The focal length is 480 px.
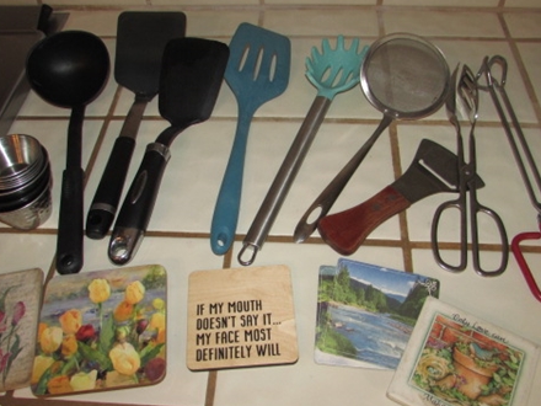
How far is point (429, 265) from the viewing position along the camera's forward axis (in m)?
0.49

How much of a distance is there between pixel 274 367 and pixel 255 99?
0.33m

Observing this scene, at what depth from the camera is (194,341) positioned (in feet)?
1.45

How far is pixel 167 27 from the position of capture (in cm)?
66

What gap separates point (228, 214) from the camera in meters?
0.51

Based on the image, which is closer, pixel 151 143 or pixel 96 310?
pixel 96 310

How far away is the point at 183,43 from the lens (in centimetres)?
62

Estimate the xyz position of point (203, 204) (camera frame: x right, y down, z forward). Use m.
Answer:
(-0.08, 0.00, 0.54)

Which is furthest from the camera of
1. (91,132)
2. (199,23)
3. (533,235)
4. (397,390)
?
(199,23)

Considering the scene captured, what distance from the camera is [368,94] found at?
2.04 feet

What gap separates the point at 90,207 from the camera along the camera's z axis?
0.51 m

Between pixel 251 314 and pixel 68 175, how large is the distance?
10.2 inches

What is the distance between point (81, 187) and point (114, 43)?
0.28m

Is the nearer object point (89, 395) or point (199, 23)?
point (89, 395)

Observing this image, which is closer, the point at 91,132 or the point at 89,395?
the point at 89,395

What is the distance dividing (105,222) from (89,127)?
0.56 feet

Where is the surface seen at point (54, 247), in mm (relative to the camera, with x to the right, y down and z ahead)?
(-234, 49, 517)

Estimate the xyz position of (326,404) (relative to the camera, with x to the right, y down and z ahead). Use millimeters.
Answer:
(49, 177, 422)

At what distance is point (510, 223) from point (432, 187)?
3.6 inches

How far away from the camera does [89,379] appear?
16.6 inches

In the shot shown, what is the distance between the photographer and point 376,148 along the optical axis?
22.8 inches

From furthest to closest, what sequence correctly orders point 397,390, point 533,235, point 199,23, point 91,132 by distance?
point 199,23 → point 91,132 → point 533,235 → point 397,390

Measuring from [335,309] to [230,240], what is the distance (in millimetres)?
127
